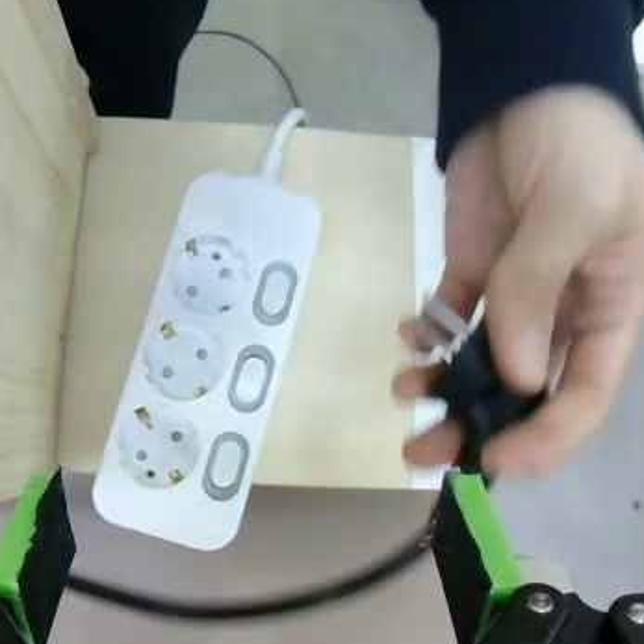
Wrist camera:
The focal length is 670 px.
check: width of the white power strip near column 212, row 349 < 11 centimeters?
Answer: yes
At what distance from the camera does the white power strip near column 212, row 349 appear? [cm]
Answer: approximately 31.2 centimeters
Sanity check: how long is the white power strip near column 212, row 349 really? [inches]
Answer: approximately 6.9 inches
